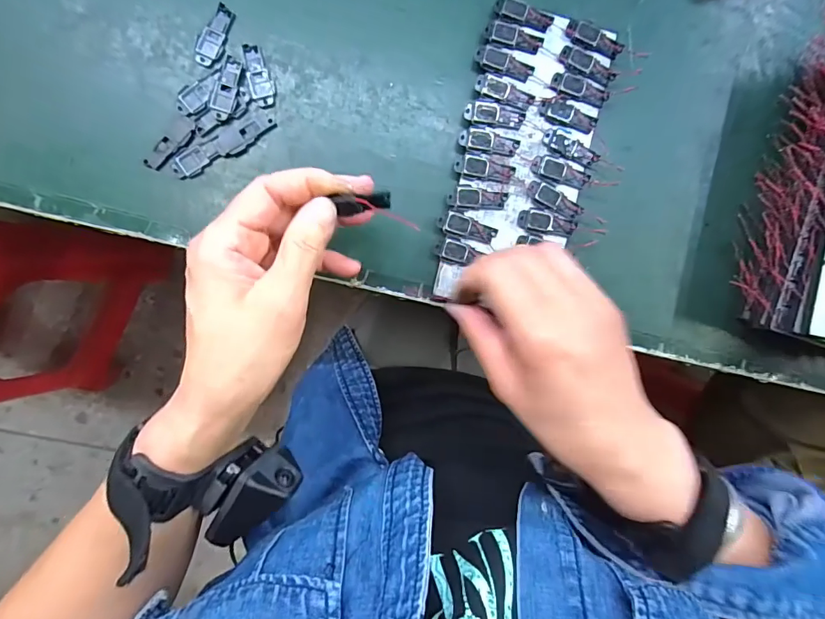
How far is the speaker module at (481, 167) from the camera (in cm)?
30.2
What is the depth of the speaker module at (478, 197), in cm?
30.3
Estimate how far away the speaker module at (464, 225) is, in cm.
30.3
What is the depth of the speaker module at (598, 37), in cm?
30.4
